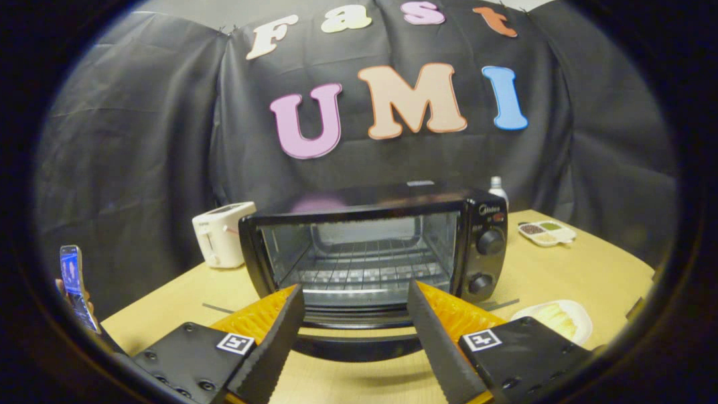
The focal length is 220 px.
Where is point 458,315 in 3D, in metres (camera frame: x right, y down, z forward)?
(0.053, 0.070, 0.093)

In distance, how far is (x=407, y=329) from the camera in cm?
25.0

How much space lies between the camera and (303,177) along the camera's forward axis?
2.606ft

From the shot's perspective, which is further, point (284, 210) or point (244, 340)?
point (284, 210)

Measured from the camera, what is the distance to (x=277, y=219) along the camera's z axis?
0.241m

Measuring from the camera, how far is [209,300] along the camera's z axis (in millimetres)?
328

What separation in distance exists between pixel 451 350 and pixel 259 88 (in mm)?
1028

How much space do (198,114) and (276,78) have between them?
405 mm

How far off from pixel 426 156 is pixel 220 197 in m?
0.880

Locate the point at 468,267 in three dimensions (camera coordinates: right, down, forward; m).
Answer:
(0.138, 0.096, 0.242)

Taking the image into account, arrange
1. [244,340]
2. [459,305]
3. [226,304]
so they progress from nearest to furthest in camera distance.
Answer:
[244,340] → [459,305] → [226,304]

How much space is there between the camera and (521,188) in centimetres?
67.2

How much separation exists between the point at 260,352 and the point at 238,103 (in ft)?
3.351

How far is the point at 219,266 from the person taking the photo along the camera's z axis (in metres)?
0.469

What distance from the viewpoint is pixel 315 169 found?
779mm

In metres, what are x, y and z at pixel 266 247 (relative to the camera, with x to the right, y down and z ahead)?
(-0.122, 0.069, 0.265)

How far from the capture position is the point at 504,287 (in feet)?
0.985

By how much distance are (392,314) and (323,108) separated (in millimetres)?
746

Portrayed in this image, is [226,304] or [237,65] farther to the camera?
[237,65]

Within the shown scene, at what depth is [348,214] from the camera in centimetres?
23.1

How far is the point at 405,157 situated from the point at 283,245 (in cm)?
54.7

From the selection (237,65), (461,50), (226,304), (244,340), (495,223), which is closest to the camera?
(244,340)

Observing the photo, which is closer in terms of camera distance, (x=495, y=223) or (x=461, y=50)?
(x=495, y=223)
